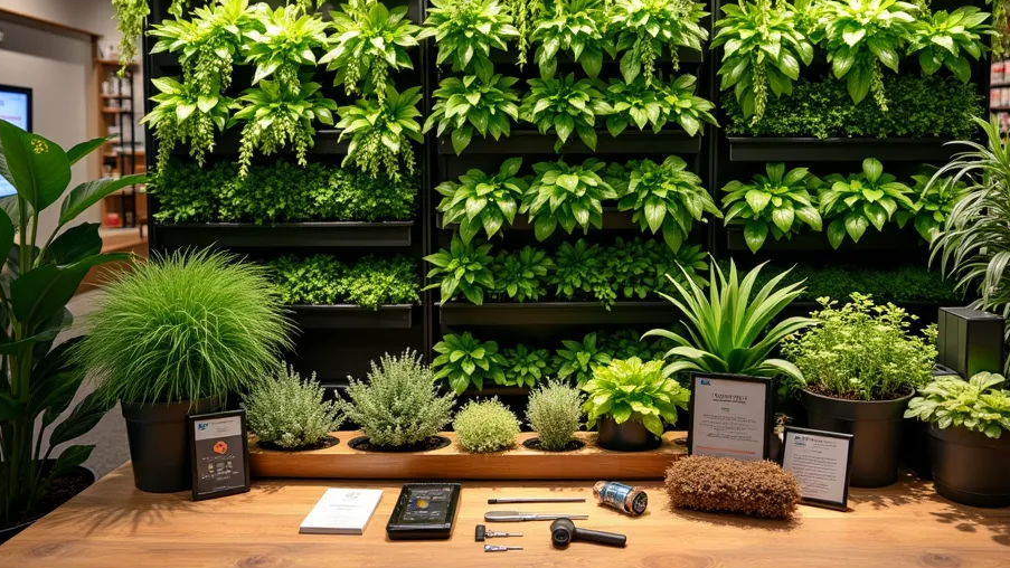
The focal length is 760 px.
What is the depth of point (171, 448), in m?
2.334
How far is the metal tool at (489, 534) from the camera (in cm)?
204.7
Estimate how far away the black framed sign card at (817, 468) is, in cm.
221.3
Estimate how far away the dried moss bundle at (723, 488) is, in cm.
214.1
